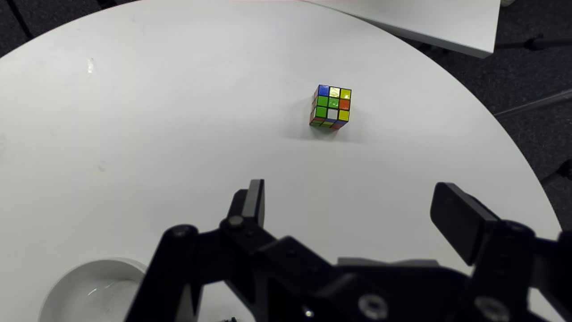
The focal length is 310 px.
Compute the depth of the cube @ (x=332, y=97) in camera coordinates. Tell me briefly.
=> Somewhere near 47.6 centimeters.
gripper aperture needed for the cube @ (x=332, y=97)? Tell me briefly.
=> It's about 5.9 centimeters across.
